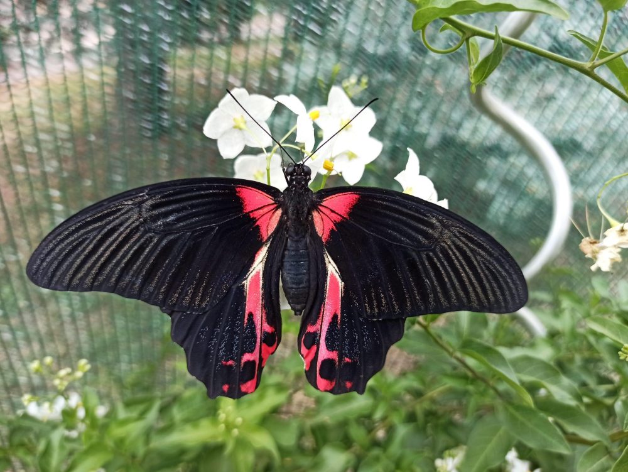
viewer distance to pixel (327, 278) (inches)	8.9
larger camera distance the flower cluster @ (306, 136) or the white curved pipe @ (546, 163)	white curved pipe
pixel (372, 56) z distance from camera (inches)	12.9
the butterfly @ (271, 245) depth from viewpoint (inches)	9.1
real distance the butterfly @ (271, 245) to the white curved pipe @ (546, 163) (inches)	4.0
true distance pixel (372, 56) to the flower cluster @ (306, 136) (inches)	5.1
distance camera to pixel (195, 100) (inches)	12.8
